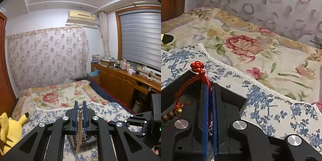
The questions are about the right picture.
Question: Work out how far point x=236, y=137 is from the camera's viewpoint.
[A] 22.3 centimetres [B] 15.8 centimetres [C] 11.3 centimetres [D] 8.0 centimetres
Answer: D

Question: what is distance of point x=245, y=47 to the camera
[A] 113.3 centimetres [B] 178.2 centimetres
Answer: A

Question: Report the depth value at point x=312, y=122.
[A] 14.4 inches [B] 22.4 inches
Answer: A

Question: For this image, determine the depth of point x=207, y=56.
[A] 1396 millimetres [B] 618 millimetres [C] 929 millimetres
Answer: C

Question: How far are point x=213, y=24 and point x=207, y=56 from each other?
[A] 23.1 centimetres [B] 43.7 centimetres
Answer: B

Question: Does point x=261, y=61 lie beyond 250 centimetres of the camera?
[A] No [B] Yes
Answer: A

